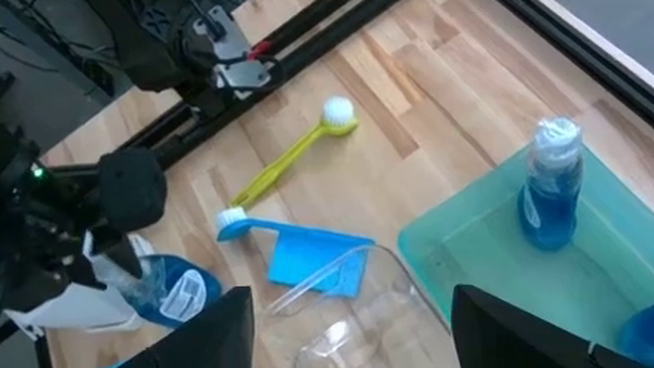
How far would the fingers have to move in a straight line to touch the bottle located at (549,193)? Answer in a sentence.
The gap between the jaw tips and the bottle located at (549,193) is about 12.2 in.
Which way should the end effector shift to line up with the green tray located at (625,264), left or right? Answer in a sentence.
For alignment with the green tray located at (625,264), the direction of travel is right.
Moving forward 30 in along where it's aimed, does the hand stay short of the green tray located at (625,264)? True or false?
False.
